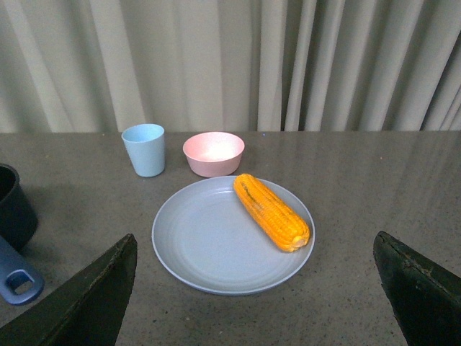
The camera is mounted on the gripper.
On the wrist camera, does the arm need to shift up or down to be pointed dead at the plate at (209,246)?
down
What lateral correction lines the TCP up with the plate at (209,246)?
left: 38 millimeters
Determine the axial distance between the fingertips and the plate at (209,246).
about 223 millimeters
